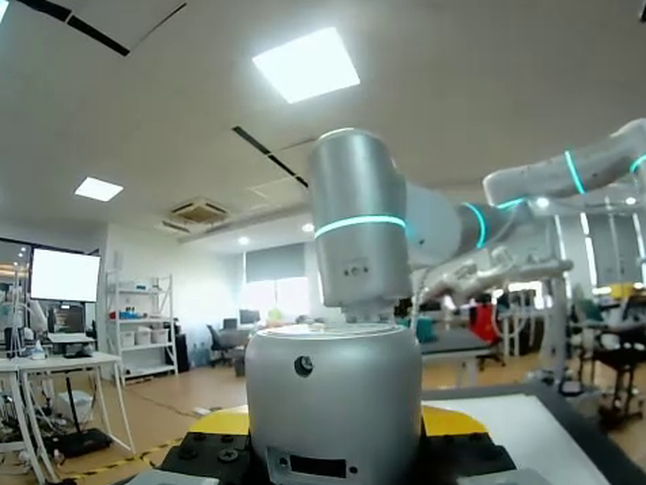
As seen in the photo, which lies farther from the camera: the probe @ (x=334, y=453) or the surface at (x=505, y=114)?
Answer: The farther one is the surface at (x=505, y=114).
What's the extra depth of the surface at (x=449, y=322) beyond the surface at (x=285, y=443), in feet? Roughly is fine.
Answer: Around 13 feet deeper.
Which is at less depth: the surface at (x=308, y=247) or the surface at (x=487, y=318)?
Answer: The surface at (x=487, y=318) is closer to the camera.
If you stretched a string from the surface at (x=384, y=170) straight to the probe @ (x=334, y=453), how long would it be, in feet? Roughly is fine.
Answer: It's about 1 foot.
